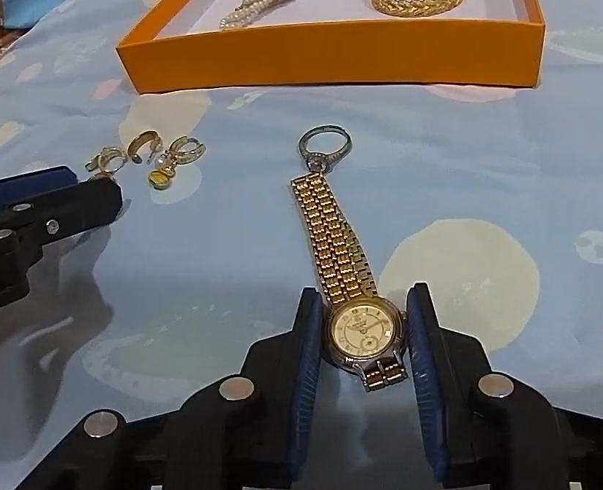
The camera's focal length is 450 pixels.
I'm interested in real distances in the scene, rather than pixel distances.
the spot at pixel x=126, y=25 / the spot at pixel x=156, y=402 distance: 29 cm
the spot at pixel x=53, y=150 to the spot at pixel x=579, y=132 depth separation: 8 cm
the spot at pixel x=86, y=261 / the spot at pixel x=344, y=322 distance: 11 cm
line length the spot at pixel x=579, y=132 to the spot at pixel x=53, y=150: 26 cm
